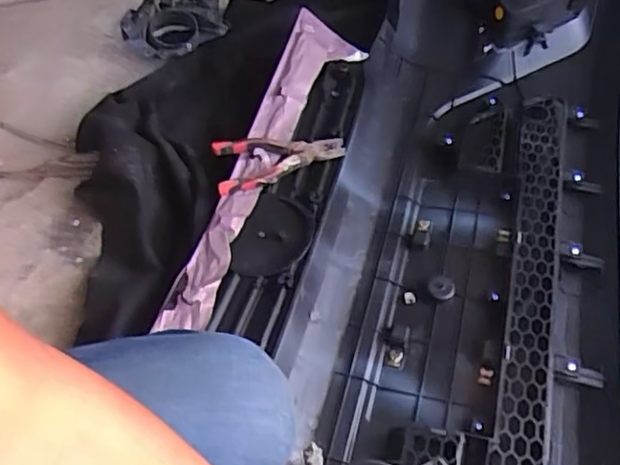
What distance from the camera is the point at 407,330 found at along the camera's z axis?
0.804 m

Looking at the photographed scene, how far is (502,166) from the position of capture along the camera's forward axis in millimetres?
963

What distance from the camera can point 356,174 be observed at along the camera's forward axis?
95.7 cm

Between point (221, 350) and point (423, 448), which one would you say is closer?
point (221, 350)

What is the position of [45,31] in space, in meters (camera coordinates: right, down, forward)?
(-0.615, -0.468, 1.445)

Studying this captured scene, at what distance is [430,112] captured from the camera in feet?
3.527

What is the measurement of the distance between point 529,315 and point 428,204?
0.796 ft

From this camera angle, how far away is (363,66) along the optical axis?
1064 mm

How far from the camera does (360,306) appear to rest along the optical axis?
2.799 feet

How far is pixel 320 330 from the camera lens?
2.655ft

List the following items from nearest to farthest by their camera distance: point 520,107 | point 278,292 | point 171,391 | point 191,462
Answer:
point 191,462
point 171,391
point 278,292
point 520,107

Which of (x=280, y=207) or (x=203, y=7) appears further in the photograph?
(x=203, y=7)

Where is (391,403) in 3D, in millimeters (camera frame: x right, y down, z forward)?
(100, 208, 768)

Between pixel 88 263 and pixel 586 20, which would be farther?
pixel 586 20

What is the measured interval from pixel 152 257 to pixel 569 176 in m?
0.627

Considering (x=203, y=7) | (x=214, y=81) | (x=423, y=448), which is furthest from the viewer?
(x=203, y=7)

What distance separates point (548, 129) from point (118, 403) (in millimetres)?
852

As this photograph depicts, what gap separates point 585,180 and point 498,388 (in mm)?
374

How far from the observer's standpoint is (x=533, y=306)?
2.630 feet

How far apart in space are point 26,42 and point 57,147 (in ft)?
1.318

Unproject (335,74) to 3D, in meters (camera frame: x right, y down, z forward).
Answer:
(0.043, -0.271, 1.077)

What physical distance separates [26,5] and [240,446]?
58.77 inches

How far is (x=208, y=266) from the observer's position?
0.833 metres
